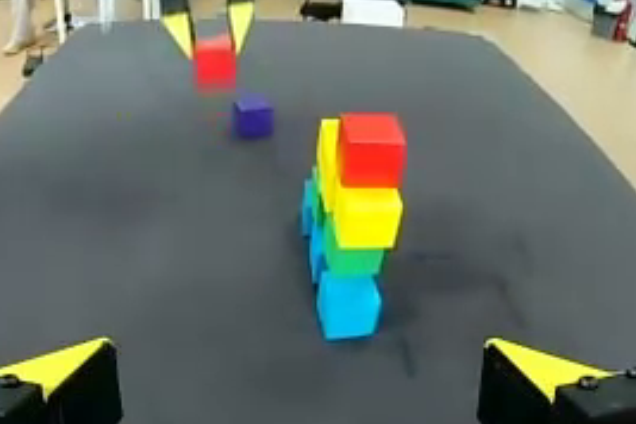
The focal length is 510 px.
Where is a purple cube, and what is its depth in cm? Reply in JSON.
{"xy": [251, 110], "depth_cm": 46.1}
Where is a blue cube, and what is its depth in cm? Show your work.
Pixel: (346, 296)
Edge pixels: (318, 304), (379, 304)
Apparent size = 379 - 318 = 61 px
Actual size ≈ 3.5 cm
Depth = focal length * actual size / apparent size = 510 * 3.5 / 61 = 29.3 cm
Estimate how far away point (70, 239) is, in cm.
33.7
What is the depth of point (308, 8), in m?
3.19
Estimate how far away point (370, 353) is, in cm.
28.1
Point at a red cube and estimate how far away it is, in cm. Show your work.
Pixel: (375, 151)
Edge pixels: (371, 115), (371, 186)
Apparent size = 186 - 115 = 71 px
Actual size ≈ 3.8 cm
Depth = focal length * actual size / apparent size = 510 * 3.8 / 71 = 27.3 cm
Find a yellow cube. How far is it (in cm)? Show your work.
Pixel: (368, 213)
Edge pixels: (329, 217), (398, 220)
Apparent size = sqrt((398 - 329)^2 + (220 - 217)^2) = 69 px
Actual size ≈ 3.7 cm
Depth = focal length * actual size / apparent size = 510 * 3.7 / 69 = 27.3 cm
